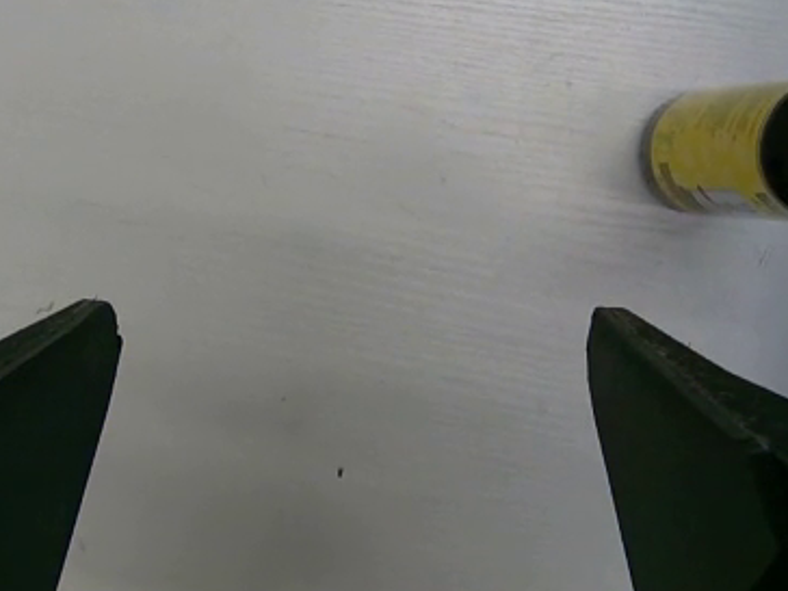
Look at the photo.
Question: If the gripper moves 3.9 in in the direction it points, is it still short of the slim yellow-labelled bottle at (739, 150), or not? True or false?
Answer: false

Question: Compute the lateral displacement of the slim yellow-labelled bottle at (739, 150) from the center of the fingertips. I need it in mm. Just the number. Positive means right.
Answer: +100

